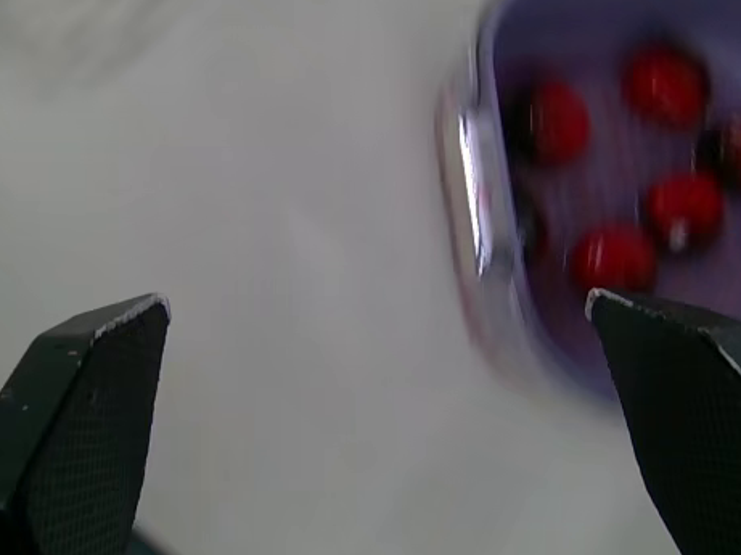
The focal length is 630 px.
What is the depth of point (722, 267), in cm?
24.6
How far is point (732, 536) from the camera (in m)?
0.068
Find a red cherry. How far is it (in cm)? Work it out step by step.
Position in the image: (616, 254)
Edges: (569, 259), (654, 256)
Size in pixels = √((654 - 569)² + (259 - 256)²) = 85 px
Physical size ≈ 3.2 cm
Distance = focal length · physical size / size in pixels = 630 · 3.2 / 85 = 23.7 cm
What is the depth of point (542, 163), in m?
0.242
